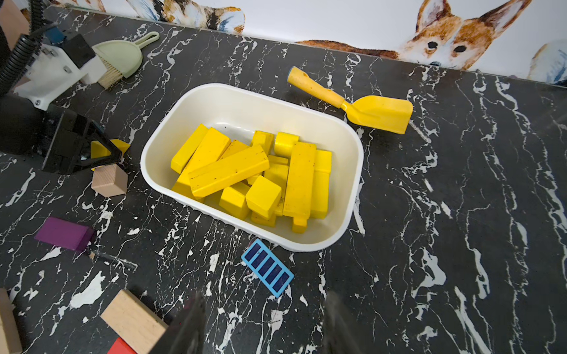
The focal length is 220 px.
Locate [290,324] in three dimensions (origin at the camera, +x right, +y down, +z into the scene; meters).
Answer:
(0.006, 0.147, 0.239)

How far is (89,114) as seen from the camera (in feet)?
1.146

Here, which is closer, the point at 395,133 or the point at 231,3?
the point at 395,133

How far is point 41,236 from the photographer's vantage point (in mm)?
246

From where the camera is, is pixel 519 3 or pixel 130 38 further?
pixel 130 38

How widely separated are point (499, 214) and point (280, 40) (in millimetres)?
468

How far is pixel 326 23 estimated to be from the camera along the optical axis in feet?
1.480

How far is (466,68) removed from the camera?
0.466m

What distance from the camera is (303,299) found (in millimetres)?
251

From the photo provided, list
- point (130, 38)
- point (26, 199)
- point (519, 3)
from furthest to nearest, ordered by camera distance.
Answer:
1. point (130, 38)
2. point (519, 3)
3. point (26, 199)

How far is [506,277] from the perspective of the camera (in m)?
0.277

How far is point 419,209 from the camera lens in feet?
1.013

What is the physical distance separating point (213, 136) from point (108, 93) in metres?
0.260

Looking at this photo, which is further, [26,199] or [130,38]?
[130,38]

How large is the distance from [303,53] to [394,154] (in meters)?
0.250

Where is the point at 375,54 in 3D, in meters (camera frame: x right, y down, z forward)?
(0.186, -0.236, 0.475)

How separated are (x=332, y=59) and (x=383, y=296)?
380mm

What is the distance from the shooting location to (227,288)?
0.250 metres

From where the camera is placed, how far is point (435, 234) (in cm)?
29.5

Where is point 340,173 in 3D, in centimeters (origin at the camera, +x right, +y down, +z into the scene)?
(7.2, -0.4, 30.0)

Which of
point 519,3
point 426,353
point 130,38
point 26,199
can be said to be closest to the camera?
point 426,353

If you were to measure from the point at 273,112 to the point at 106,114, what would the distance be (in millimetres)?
288

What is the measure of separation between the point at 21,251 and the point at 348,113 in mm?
481
